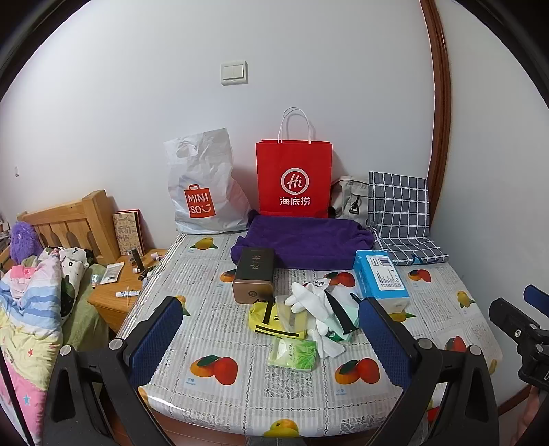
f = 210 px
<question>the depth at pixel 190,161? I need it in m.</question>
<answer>Approx. 0.504 m.</answer>
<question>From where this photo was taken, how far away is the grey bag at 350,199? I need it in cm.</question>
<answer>Approx. 65.9 cm.</answer>
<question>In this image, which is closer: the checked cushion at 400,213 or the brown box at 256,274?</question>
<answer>The brown box.</answer>
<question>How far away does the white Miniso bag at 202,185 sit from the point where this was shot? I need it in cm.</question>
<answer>Approx. 54.3 cm.</answer>
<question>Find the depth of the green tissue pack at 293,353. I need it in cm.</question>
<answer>Approx. 32.4 cm.</answer>
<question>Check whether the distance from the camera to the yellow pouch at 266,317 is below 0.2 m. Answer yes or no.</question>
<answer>No.</answer>
